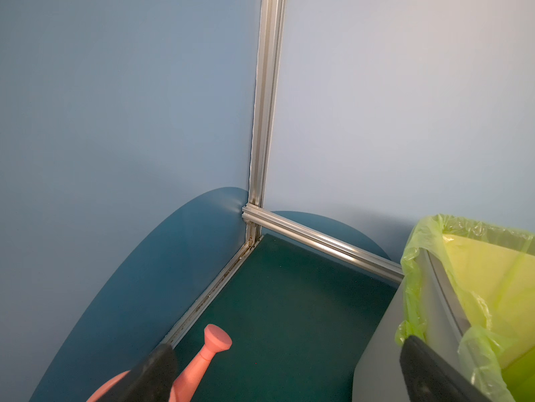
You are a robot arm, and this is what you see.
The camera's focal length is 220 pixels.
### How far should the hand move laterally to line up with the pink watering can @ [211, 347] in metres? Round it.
0.09 left

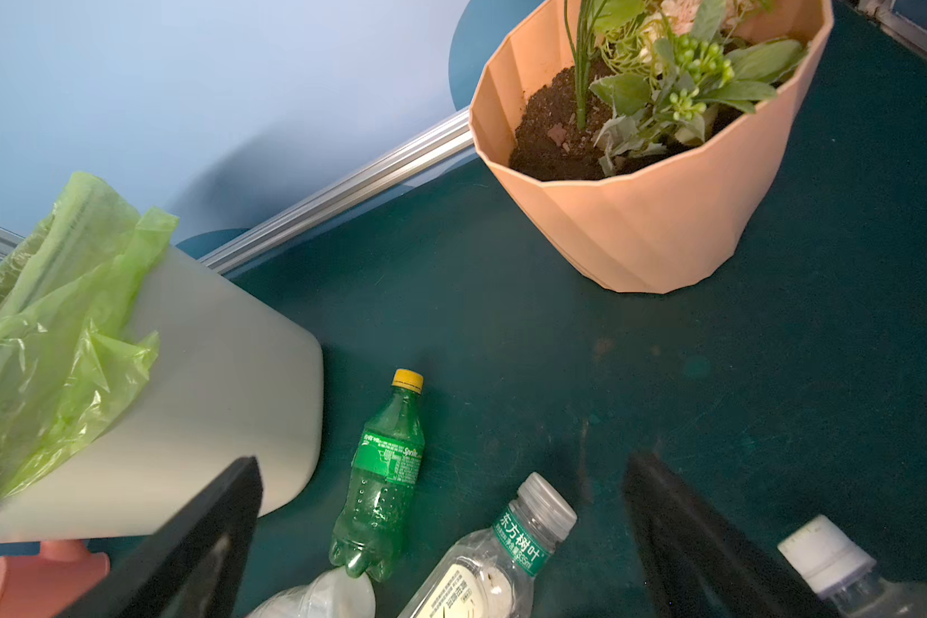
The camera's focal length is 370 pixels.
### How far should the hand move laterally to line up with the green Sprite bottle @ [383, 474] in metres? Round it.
0.04 left

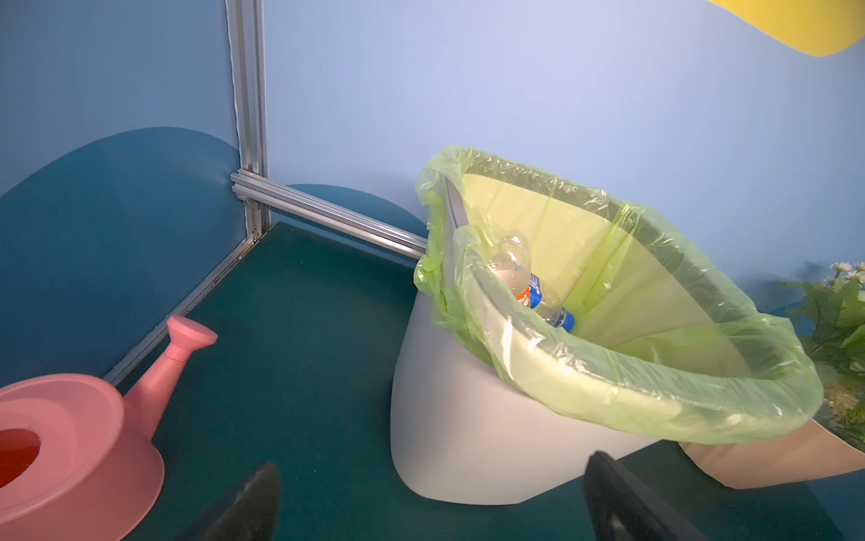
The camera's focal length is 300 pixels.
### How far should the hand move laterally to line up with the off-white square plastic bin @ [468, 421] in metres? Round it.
0.03 right

